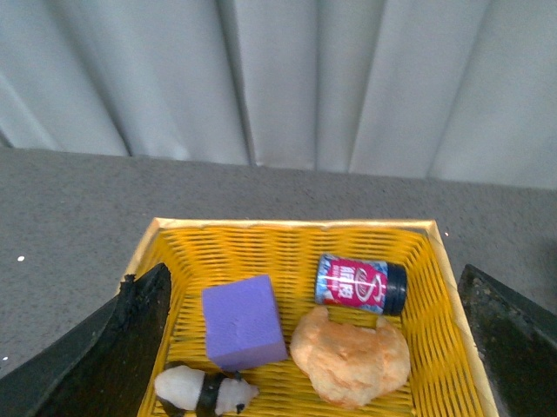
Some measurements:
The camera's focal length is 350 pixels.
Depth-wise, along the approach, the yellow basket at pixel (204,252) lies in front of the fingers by 8.3 inches.
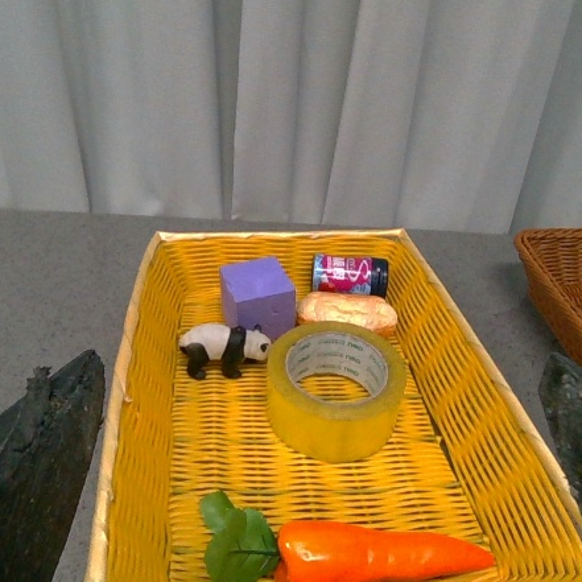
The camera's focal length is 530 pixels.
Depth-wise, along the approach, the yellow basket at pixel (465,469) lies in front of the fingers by 7.4 inches.
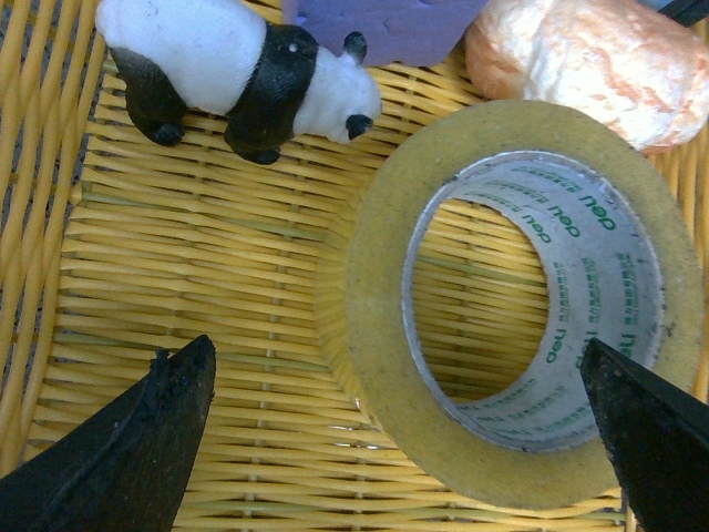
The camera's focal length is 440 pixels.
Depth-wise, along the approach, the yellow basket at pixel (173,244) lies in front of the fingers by 2.0 inches.
